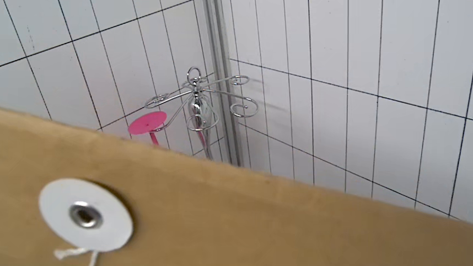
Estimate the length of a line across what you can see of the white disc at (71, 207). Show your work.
Physical size ~ 2.5 cm
Endpoints: (40, 192), (129, 237)
Size in the image = sqrt((129 - 40)**2 + (237 - 192)**2) = 100 px
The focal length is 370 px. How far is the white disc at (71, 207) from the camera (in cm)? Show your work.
Distance = focal length * physical size / size in the image = 370 * 2.5 / 100 = 9.2 cm
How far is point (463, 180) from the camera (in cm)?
53.0
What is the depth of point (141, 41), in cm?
75.6
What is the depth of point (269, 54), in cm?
76.1
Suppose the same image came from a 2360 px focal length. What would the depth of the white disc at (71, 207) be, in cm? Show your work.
Distance = focal length * physical size / size in the image = 2360 * 2.5 / 100 = 59.0 cm
